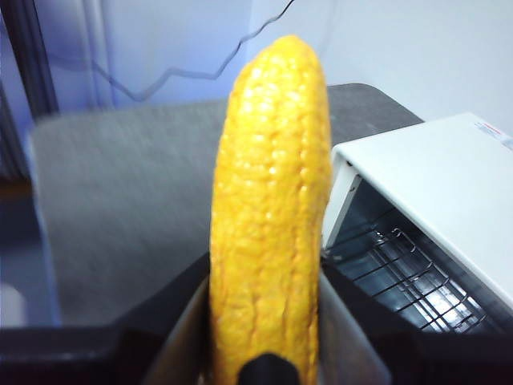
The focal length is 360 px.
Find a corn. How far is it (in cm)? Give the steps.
Position in the image: (271, 216)
Endpoints: (259, 356), (283, 37)
Span in the image = sqrt((283 - 259)^2 + (356 - 37)^2) = 320 px
Physical span: about 8.7 cm
Depth = focal length * physical span / span in the image = 360 * 8.7 / 320 = 9.8 cm
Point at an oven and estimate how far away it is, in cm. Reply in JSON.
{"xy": [448, 193], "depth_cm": 29.5}
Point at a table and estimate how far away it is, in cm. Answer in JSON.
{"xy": [121, 209], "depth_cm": 49.4}
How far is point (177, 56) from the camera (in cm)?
107.5
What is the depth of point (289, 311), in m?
0.092
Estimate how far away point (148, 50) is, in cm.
104.0
